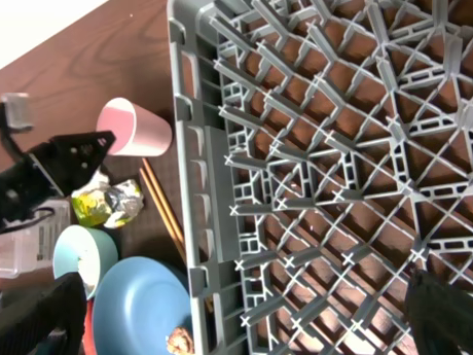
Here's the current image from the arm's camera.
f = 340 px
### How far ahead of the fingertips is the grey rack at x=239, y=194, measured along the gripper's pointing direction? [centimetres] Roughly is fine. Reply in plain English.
Measured along the approach axis, the fingertips are short of the grey rack at x=239, y=194 by 30 centimetres.

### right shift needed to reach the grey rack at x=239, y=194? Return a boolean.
False

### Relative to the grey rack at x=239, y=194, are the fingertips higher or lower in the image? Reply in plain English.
The fingertips are lower in the image.

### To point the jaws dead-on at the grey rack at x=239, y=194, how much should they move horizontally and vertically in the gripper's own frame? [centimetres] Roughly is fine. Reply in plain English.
The alignment correction needed for the grey rack at x=239, y=194 in the tool frame is 1 centimetre to the left and 13 centimetres down.

